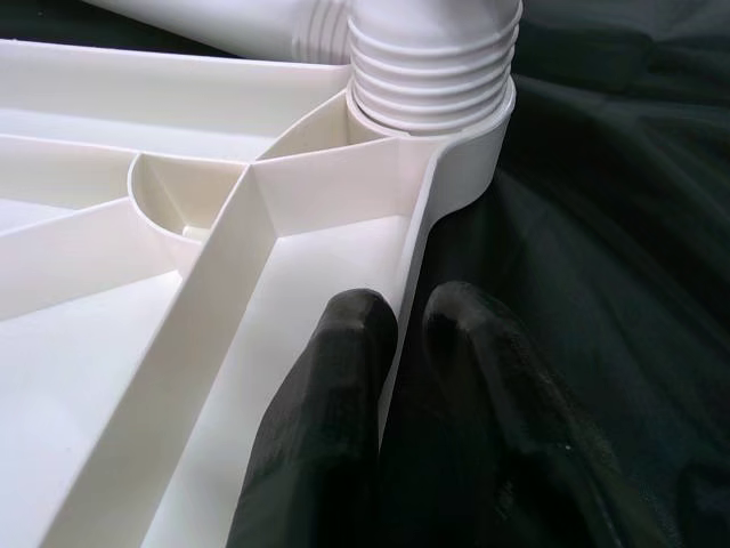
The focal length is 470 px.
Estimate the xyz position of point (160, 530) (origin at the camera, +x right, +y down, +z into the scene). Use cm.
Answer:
(-5.0, 6.2, 11.1)

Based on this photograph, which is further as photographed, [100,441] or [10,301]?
[10,301]

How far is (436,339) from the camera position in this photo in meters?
0.093

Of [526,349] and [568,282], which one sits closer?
[526,349]

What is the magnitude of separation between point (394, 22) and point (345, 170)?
0.157 ft

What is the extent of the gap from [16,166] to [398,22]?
149 millimetres

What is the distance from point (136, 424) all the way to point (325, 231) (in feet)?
0.296

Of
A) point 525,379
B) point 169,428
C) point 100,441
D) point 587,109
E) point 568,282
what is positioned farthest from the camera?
point 587,109

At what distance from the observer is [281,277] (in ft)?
0.527

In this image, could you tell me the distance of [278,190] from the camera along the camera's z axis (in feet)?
0.516

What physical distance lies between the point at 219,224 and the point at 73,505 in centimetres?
7.6

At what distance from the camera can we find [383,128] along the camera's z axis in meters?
0.149

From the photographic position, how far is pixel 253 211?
0.154m

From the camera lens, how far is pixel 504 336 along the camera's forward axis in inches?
2.80

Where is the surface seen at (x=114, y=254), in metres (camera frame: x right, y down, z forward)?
(-0.083, -0.006, 0.151)

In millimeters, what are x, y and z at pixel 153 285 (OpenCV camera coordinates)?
(-74, 5, 159)

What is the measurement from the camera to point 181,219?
15.7 centimetres

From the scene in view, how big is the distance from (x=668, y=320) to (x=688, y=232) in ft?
0.117

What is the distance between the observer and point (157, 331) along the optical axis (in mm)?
109

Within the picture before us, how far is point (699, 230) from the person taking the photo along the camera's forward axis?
5.95 inches

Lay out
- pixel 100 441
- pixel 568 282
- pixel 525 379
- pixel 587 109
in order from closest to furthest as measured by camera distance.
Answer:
pixel 525 379
pixel 100 441
pixel 568 282
pixel 587 109

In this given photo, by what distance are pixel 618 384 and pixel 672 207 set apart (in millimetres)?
70
